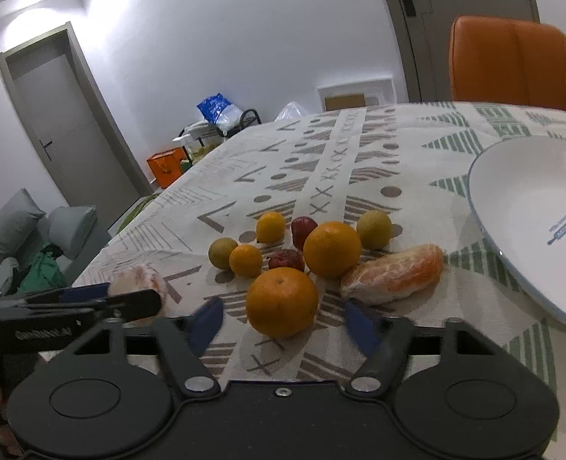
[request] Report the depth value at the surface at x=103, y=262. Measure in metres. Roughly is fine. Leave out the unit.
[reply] 0.31
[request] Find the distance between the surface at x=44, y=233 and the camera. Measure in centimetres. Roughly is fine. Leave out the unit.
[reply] 150
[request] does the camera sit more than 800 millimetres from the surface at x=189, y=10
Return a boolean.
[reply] true
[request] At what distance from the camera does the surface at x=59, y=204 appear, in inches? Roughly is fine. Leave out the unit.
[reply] 72
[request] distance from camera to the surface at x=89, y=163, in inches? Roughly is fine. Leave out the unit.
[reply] 83
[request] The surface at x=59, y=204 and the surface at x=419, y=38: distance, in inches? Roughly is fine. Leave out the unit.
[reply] 110
